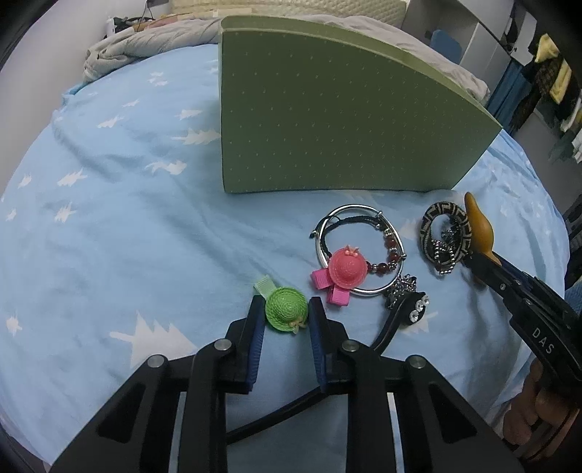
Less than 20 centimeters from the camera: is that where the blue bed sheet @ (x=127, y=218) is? Yep
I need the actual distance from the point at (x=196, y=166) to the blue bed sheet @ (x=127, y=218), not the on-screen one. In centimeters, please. ~6.9 centimeters
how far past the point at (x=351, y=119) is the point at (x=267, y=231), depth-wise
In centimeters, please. ~3.1 centimeters
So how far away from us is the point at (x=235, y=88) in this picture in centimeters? ~8.4 centimeters
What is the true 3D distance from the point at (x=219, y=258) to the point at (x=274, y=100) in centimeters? ~9.4 centimeters
